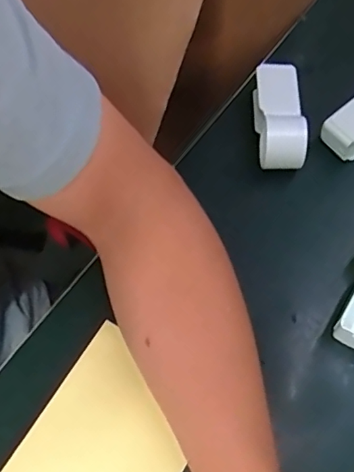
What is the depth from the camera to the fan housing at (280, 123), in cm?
42.2
